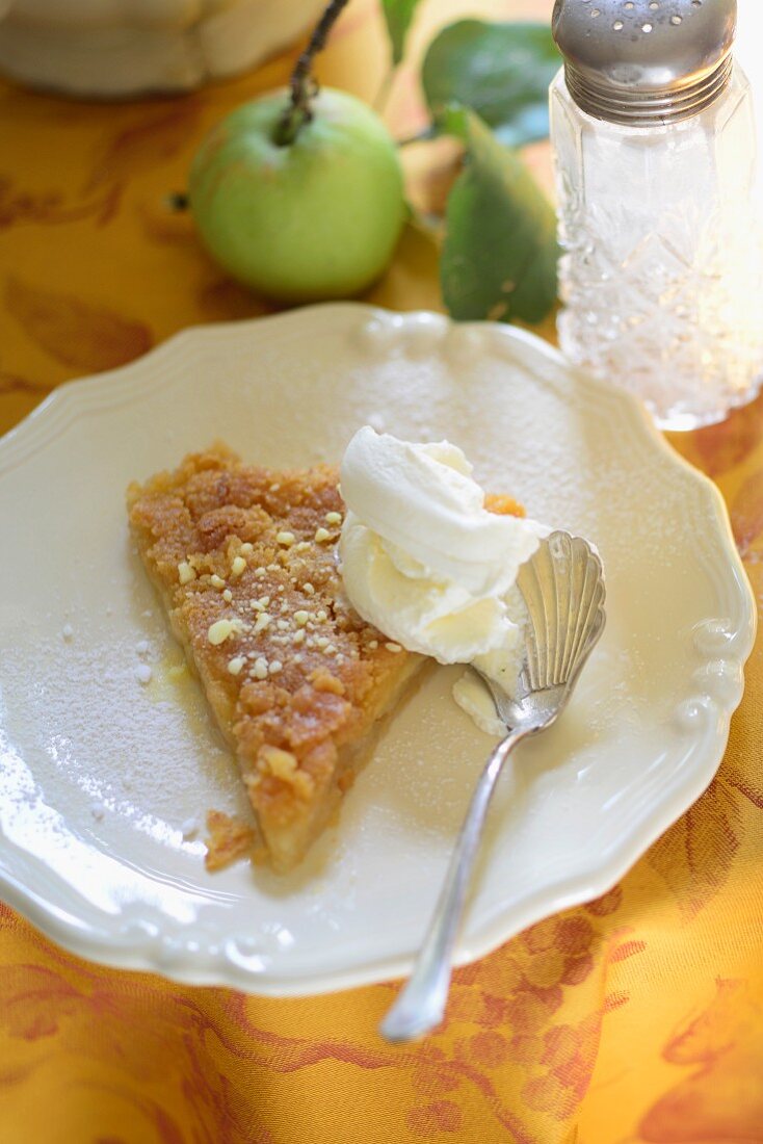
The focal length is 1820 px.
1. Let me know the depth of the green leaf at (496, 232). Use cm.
56.0 cm
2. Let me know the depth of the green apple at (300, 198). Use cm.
55.7 cm
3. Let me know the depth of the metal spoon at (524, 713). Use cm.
46.1 cm
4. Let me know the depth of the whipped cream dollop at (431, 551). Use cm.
46.0 cm
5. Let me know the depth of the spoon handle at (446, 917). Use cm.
41.1 cm
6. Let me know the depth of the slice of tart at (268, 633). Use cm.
47.6 cm
